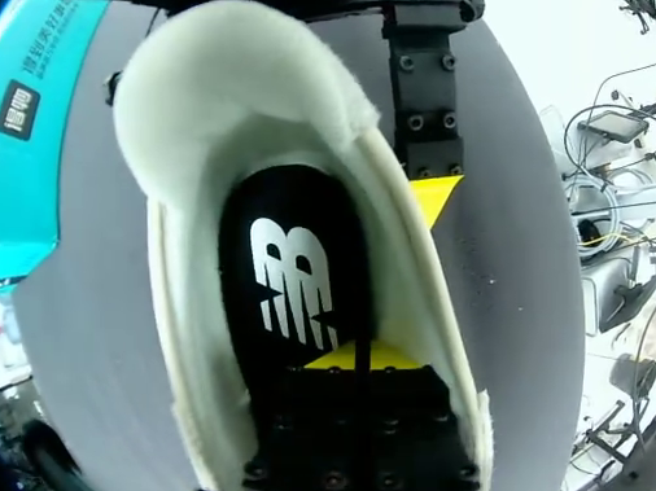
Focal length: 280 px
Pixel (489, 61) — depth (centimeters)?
About 13.4 centimeters.
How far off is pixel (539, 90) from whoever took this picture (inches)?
It's roughly 31.4 inches from the lens.
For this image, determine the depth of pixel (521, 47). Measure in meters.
0.799 meters.
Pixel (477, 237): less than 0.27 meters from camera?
yes
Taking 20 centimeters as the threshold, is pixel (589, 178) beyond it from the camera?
yes
